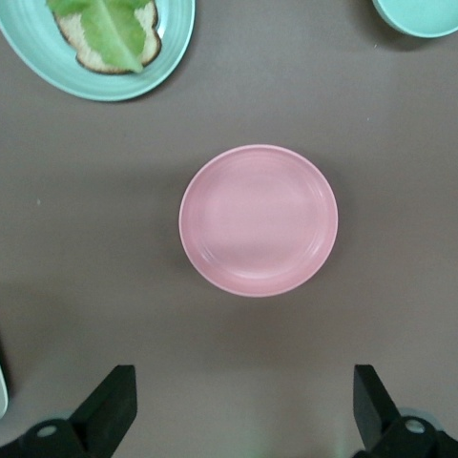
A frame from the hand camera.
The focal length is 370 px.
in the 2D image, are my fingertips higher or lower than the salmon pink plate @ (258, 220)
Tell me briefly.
In the 2D image, the fingertips appear lower than the salmon pink plate @ (258, 220).

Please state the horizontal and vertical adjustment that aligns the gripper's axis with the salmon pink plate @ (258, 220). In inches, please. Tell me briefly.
The gripper should go 0.2 in left and 2.0 in up.

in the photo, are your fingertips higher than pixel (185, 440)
Yes.

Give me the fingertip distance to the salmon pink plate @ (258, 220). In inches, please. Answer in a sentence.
Right now, the salmon pink plate @ (258, 220) is 12.8 in from the gripper tips.

